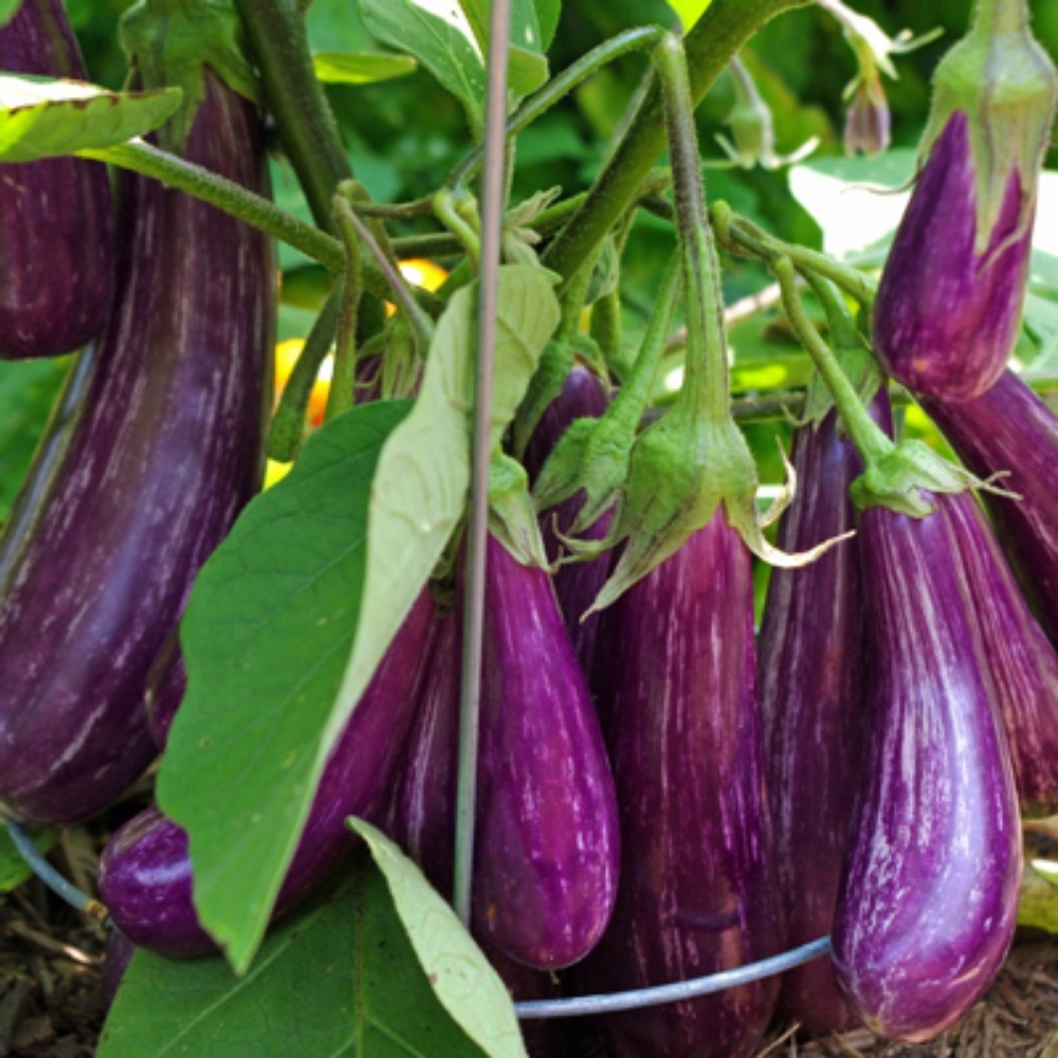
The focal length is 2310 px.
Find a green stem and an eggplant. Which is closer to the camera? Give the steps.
Green stem: at (695, 245), depth ~ 54.8 cm
Eggplant: at (815, 708), depth ~ 60.9 cm
Depths: 54.8 < 60.9
Closer to the camera: green stem
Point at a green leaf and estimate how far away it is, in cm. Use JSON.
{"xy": [268, 673], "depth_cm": 49.7}
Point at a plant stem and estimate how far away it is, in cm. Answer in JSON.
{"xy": [832, 369], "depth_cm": 58.2}
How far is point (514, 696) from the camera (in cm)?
55.3
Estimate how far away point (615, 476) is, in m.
0.582
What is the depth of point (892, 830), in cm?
55.8
